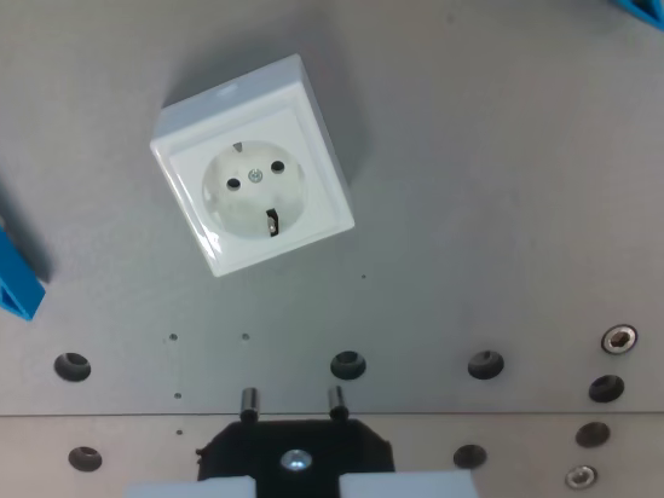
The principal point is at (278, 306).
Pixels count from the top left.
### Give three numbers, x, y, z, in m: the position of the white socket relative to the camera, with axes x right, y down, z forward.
(-0.009, -0.057, 0.282)

